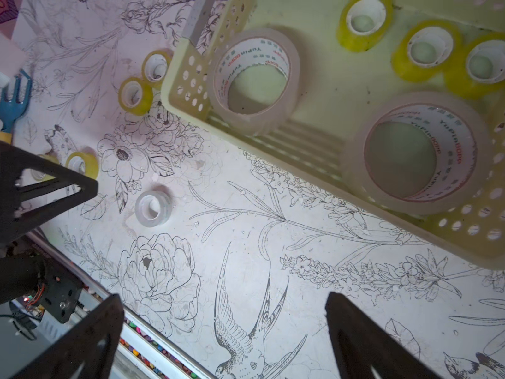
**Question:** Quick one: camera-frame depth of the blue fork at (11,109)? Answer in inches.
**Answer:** About 15.1 in

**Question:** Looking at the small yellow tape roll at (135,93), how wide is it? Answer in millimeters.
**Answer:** About 50 mm

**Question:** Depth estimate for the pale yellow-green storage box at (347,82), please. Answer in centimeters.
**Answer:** About 23.5 cm

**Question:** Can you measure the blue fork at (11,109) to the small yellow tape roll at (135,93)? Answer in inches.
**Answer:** About 10.5 in

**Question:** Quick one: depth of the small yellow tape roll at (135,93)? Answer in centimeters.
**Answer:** About 31.0 cm

